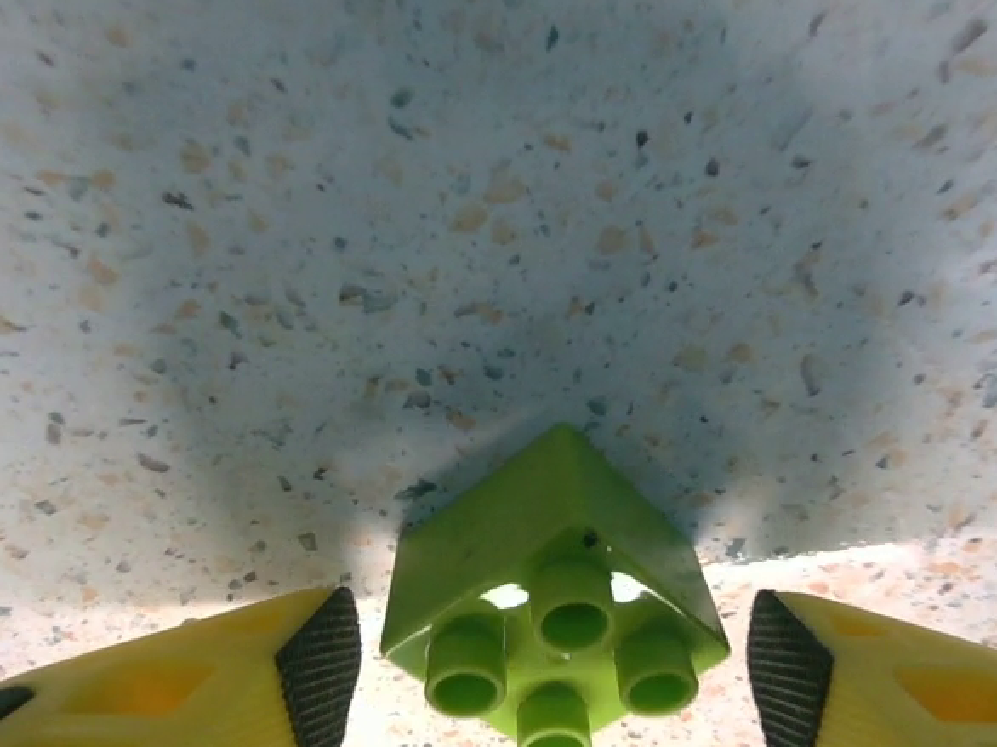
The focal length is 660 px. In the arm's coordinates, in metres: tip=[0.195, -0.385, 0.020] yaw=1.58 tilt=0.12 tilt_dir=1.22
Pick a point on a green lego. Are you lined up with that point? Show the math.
Green lego: at (548, 569)
Spot straight below the gripper: (553, 623)
Error right in the image ≈ -0.002 m
Error up in the image ≈ 0.021 m
Image right, in the arm's axes = (cos(yaw), sin(yaw)) = (cos(1.58), sin(1.58)) = (-0.009, 1.000)
Image up, in the arm's axes = (-sin(yaw), cos(yaw)) = (-1.000, -0.009)
Move = error right × image right + error up × image up = -0.002 × (-0.009, 1.000) + 0.021 × (-1.000, -0.009) = (-0.021, -0.002) m
Goal = tip + move = (0.195, -0.385) + (-0.021, -0.002) = (0.174, -0.387) m
Distance to move = √((-0.021)² + (-0.002)²) = 0.021 m
Lined up (within 0.02 m)? 0.021 ≥ 0.02, so no
